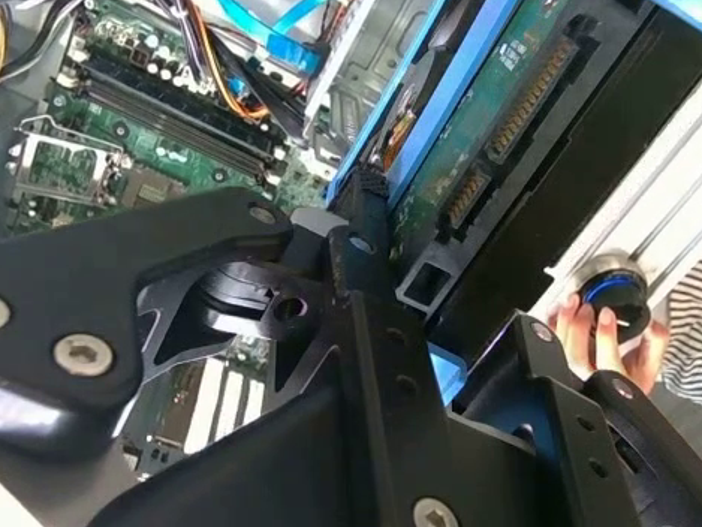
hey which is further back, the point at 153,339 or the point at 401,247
The point at 401,247.
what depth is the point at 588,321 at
496 mm.
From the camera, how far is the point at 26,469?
64 mm.
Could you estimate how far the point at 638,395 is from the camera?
116 mm.
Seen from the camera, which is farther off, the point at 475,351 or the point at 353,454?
The point at 475,351.
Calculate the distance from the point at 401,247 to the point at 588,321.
414 mm.
